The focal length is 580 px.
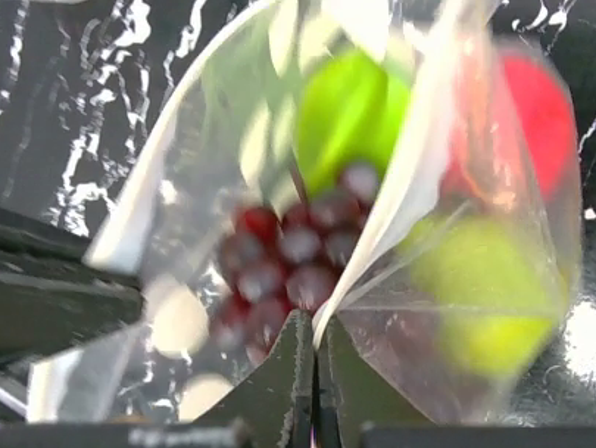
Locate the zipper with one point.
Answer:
(398, 227)

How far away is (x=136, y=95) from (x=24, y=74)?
12.5 centimetres

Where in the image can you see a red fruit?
[537, 118]

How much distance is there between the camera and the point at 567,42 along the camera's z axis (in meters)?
0.336

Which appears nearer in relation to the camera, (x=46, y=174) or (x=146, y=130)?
(x=146, y=130)

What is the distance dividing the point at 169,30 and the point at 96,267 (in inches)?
14.28

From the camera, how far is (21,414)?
485 mm

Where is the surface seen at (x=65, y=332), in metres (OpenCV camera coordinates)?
(-0.054, 0.025, 0.135)

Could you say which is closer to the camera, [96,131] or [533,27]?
[533,27]

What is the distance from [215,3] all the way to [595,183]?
29.4cm

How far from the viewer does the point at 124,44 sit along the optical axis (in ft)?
1.542

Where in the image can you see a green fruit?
[346, 112]

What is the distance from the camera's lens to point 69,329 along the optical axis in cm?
13.4

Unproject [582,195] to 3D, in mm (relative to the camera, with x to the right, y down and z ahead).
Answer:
(165, -17, 328)

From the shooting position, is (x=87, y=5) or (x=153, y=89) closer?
(x=153, y=89)

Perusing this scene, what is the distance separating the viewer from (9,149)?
1.688 ft

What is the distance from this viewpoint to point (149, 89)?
45.7 centimetres

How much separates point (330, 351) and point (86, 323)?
6.1 centimetres

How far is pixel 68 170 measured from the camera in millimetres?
485

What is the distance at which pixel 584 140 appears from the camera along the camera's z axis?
1.075 ft
